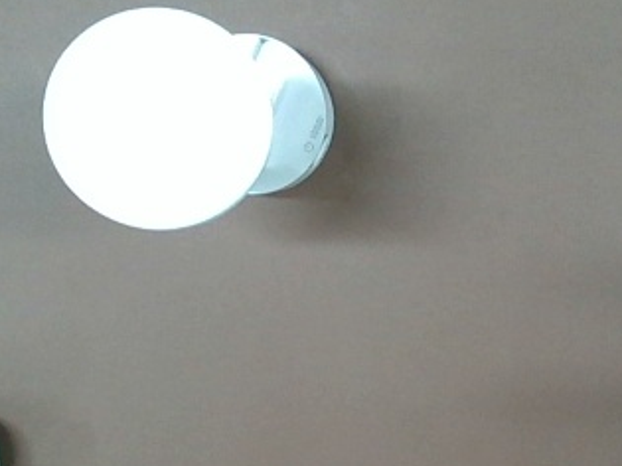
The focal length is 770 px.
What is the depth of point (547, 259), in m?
0.62
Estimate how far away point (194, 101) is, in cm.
39.4
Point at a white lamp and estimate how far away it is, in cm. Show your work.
Pixel: (178, 117)
Opposite edges: (188, 12), (188, 224)
Size in the image = 224 - 12 = 212 px
Real size ≈ 11.0 cm
Distance = focal length * real size / size in the image = 770 * 11.0 / 212 = 40.0 cm
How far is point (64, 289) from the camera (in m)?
0.65
